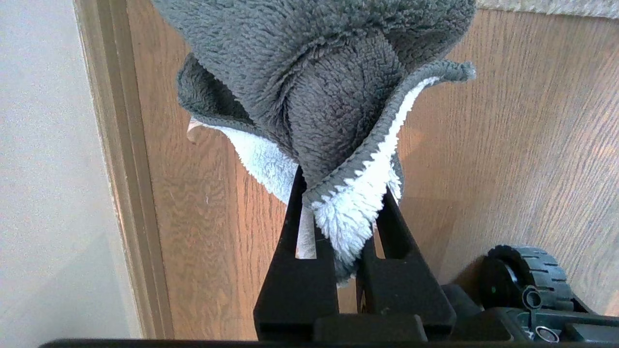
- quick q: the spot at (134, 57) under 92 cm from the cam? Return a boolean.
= true
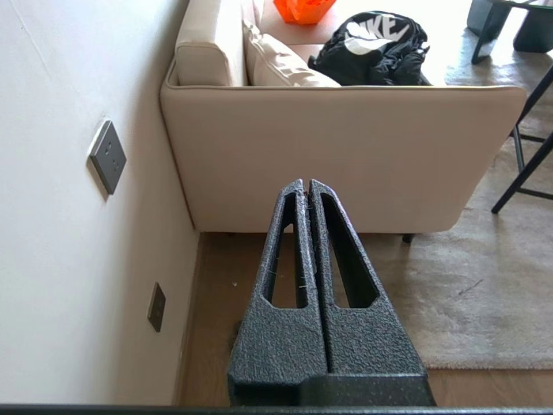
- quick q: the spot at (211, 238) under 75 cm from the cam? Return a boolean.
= false
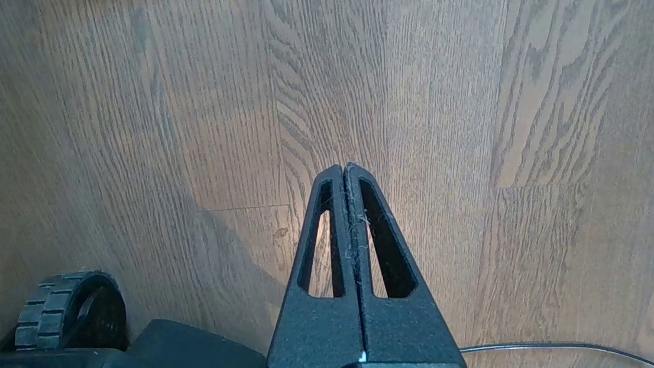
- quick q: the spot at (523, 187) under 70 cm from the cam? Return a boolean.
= true
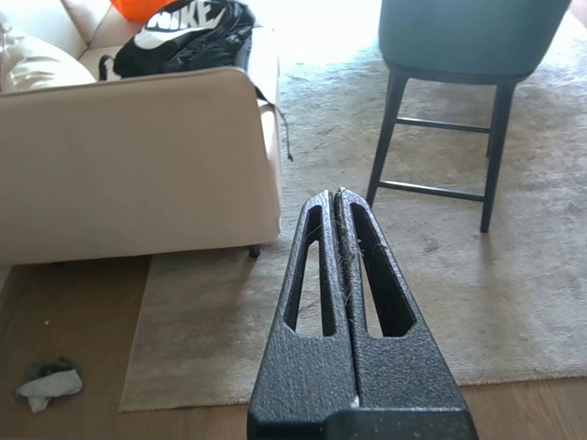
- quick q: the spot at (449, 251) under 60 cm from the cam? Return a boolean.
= false
